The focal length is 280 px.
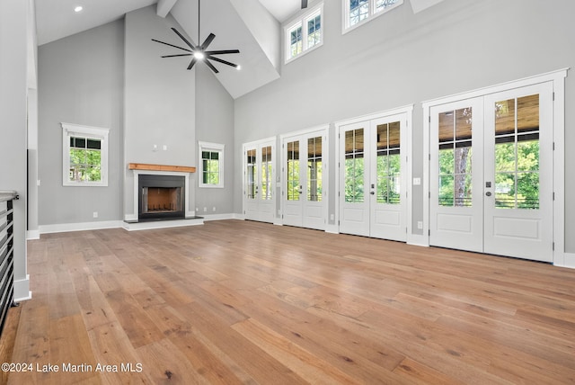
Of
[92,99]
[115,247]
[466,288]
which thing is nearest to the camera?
[466,288]

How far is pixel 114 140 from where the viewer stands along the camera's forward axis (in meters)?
6.93

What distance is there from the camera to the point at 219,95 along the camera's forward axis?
8.89 metres

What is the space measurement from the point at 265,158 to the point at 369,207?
12.1 ft

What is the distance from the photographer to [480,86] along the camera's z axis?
412 cm

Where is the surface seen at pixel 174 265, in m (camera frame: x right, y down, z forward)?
(-1.38, 0.90, 3.39)

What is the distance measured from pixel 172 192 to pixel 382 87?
5898 mm

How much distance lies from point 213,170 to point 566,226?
797cm

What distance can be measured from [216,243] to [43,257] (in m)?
2.34

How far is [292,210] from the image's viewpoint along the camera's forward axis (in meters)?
7.22

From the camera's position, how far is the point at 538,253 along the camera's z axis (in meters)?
3.64

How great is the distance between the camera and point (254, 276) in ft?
9.72

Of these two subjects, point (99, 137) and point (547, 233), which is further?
point (99, 137)

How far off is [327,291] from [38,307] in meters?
2.34

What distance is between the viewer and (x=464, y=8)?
425 centimetres

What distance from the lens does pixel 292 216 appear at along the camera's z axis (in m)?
7.21

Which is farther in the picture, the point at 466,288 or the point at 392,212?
the point at 392,212

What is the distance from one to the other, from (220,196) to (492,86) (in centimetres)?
724

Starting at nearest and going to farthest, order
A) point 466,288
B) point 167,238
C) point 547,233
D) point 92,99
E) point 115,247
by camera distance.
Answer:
point 466,288 < point 547,233 < point 115,247 < point 167,238 < point 92,99

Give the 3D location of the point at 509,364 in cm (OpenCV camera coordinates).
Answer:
(119, 92, 148)

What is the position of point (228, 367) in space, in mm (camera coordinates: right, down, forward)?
(-305, 906, 1434)

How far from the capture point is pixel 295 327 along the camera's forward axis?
73.2 inches

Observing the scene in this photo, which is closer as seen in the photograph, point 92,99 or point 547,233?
point 547,233
